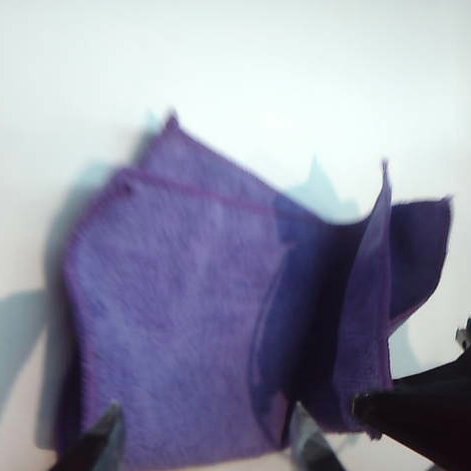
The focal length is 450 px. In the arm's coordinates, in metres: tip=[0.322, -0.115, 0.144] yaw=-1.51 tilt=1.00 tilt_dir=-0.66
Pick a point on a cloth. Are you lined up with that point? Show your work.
Cloth: at (195, 319)
Going straight down, the gripper lands at: (10, 370)
Offset right in the image ≈ 0.074 m
Offset up in the image ≈ 0.022 m
Image right, in the arm's axes = (cos(yaw), sin(yaw)) = (cos(-1.51), sin(-1.51)) = (0.061, -0.998)
Image up, in the arm's axes = (-sin(yaw), cos(yaw)) = (0.998, 0.061)
Move = offset right * image right + offset up * image up = 0.074 * (0.061, -0.998) + 0.022 * (0.998, 0.061) = (0.026, -0.073) m
Target = tip + move = (0.322, -0.115) + (0.026, -0.073) = (0.348, -0.188) m
Distance to move = sqrt(0.026^2 + (-0.073)^2) = 0.077 m
Lined up (within 0.02 m)? 0.077 >= 0.02, so no
